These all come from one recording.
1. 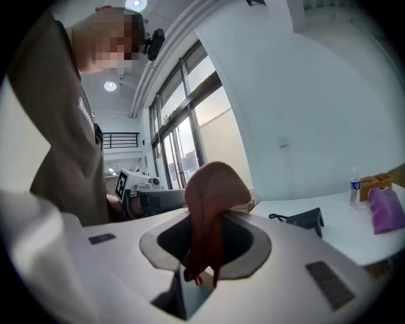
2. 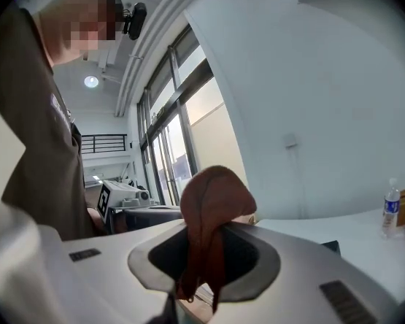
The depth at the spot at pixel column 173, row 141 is 2.1 m.
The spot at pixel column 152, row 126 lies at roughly 2.6 m from the camera.
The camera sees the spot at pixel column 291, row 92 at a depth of 0.5 m.
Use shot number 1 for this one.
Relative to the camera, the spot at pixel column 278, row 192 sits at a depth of 0.7 m.
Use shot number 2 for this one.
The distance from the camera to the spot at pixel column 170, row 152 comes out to 2.2 m.
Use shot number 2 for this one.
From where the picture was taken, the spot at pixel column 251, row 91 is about 0.7 m away.
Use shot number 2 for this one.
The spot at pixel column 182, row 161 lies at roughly 1.9 m from the camera.
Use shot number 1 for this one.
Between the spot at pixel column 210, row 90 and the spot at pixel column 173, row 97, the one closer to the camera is the spot at pixel column 210, row 90.
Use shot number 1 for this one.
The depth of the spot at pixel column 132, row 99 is 3.7 m.
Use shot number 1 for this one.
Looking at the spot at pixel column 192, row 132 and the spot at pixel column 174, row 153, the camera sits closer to the spot at pixel column 192, row 132.
